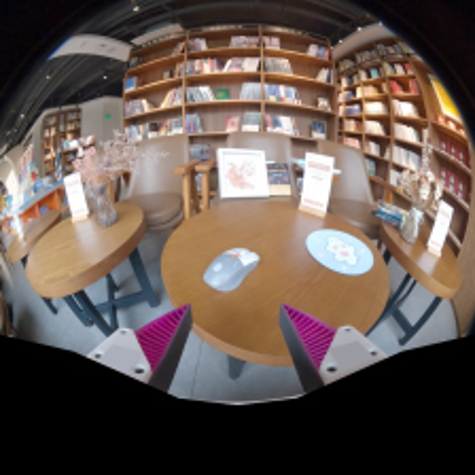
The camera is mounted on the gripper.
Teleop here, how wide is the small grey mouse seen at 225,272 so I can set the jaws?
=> approximately 6.1 cm
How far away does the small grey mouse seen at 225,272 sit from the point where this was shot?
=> approximately 33.1 cm
